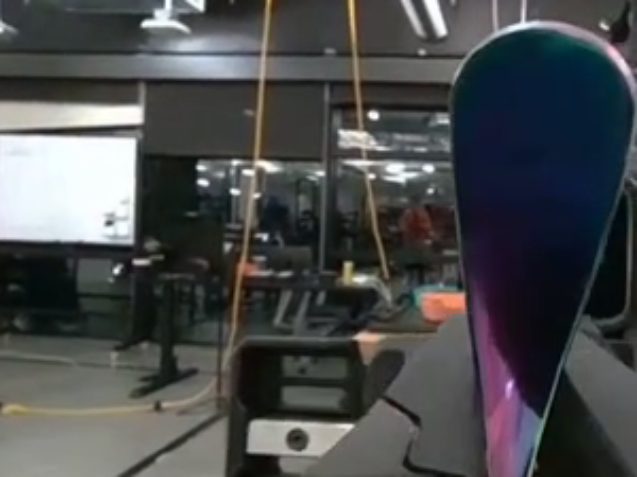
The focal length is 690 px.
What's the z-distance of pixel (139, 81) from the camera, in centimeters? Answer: approximately 507 cm
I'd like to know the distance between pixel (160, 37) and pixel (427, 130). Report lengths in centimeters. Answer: approximately 199 cm
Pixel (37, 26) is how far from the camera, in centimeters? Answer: approximately 516 cm
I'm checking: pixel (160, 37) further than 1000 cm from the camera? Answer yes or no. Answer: no
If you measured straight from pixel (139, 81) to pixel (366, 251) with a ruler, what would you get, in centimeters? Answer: approximately 200 cm
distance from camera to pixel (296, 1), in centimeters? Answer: approximately 493 cm
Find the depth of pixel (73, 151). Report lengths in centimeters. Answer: approximately 501 cm
